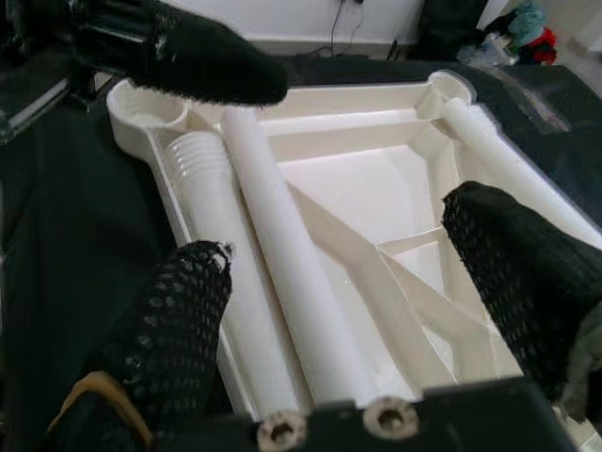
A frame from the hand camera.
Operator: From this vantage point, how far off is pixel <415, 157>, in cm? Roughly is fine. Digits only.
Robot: 36
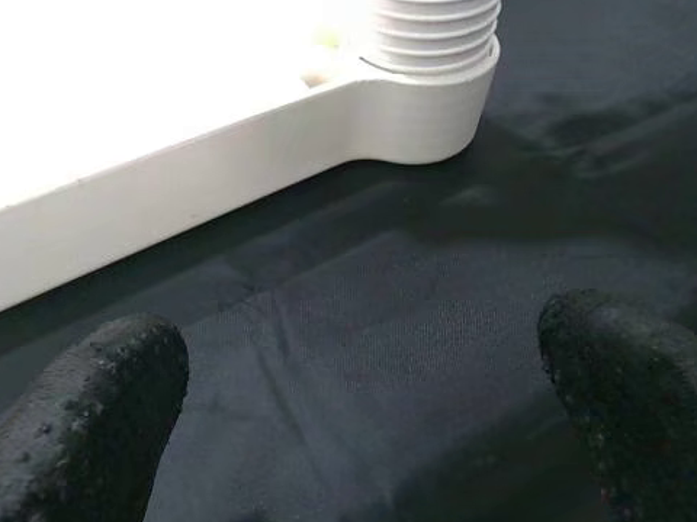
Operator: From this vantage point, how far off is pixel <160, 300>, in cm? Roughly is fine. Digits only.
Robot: 20
